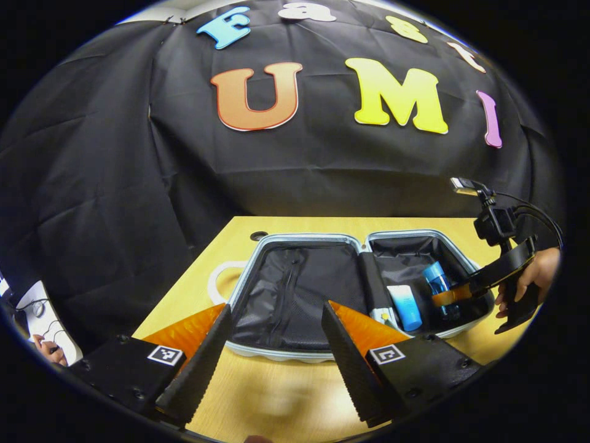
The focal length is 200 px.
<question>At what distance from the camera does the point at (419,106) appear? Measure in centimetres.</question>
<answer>roughly 42 cm</answer>
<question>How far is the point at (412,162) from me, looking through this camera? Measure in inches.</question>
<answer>roughly 21 in</answer>
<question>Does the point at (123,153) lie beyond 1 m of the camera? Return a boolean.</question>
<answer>false</answer>
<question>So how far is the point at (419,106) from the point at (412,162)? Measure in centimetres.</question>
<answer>roughly 23 cm</answer>
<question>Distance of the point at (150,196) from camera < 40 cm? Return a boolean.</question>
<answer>false</answer>
